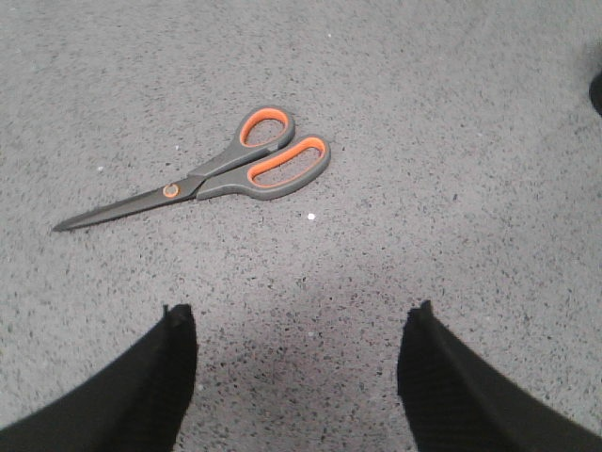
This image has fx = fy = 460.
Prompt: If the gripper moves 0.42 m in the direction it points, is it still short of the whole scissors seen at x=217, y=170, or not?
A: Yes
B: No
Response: B

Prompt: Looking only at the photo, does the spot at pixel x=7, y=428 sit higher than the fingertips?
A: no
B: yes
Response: A

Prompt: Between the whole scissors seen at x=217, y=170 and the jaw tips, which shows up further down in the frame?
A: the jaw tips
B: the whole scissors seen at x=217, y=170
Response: A

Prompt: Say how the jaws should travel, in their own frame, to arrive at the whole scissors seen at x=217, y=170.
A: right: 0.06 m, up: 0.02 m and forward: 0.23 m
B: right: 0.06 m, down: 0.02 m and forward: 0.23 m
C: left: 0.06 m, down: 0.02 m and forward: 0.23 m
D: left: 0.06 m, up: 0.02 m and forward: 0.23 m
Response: C

